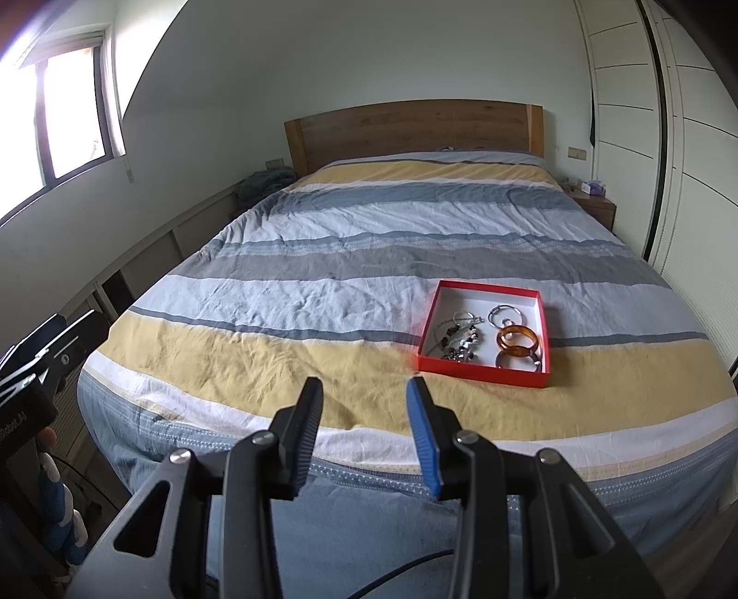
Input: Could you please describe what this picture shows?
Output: A dark two-jawed gripper is positioned in front of a large bed with a striped cover, on which rests an open red box holding bracelets and other jewellery.
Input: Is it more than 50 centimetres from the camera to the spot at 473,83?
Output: yes
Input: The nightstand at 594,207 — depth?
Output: I'd estimate 132.1 centimetres.
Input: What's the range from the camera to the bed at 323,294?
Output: I'd say 63.5 centimetres.
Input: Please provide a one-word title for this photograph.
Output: Bedroom
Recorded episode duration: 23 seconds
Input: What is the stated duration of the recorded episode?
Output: The stated duration of the recorded episode is 23 seconds.
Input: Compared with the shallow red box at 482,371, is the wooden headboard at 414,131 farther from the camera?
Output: yes
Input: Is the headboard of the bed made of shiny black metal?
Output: No, it is brown wood.
